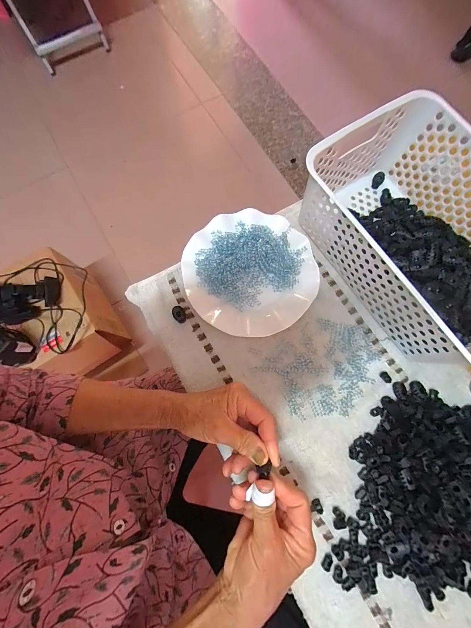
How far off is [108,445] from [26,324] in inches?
17.97

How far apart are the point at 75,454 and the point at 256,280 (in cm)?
30.4

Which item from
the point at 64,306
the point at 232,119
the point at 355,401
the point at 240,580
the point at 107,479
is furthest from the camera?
the point at 232,119

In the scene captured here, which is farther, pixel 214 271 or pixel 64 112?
pixel 64 112

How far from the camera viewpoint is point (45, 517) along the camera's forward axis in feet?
0.761

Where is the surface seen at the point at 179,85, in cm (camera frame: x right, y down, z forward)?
(-21.7, -88.7, 101.1)

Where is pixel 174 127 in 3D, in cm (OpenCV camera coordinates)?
(-28.0, -86.0, 120.2)

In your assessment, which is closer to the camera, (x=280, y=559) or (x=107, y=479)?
(x=280, y=559)

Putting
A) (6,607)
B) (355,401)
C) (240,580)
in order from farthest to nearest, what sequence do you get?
(355,401)
(240,580)
(6,607)

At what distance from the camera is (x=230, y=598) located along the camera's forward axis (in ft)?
0.800

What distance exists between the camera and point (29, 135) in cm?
117.3

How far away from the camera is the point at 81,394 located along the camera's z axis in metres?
0.324

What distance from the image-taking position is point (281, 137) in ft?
3.477

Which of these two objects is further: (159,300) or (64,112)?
(64,112)

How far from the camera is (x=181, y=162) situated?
1.378 metres

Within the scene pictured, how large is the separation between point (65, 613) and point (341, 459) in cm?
30.4

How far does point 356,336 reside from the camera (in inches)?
14.38

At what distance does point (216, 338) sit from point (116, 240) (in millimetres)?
1514

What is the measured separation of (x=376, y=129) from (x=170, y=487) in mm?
568

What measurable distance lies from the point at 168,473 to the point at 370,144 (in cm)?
55.9

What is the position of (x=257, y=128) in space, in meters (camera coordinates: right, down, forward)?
(0.091, -0.767, 1.078)

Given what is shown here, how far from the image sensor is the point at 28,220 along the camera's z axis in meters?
1.378

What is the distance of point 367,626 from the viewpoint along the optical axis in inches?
11.33
